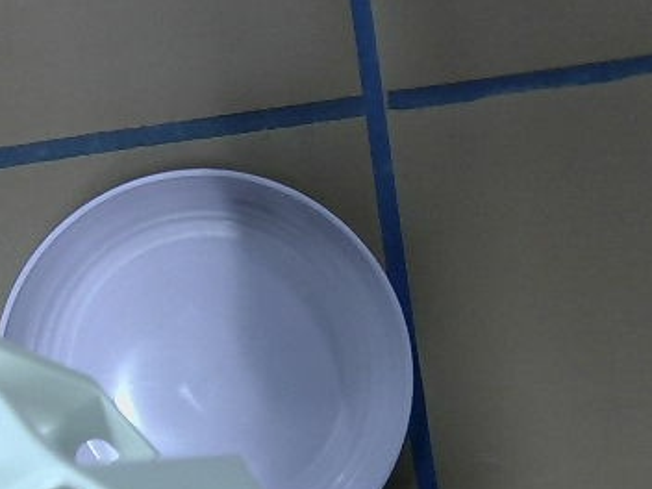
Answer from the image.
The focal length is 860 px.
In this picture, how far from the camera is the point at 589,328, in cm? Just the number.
44
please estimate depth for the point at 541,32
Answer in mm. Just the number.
447
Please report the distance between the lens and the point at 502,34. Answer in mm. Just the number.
445
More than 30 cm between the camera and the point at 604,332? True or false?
true
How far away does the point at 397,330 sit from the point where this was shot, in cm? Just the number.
41
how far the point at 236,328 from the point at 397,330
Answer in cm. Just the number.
8
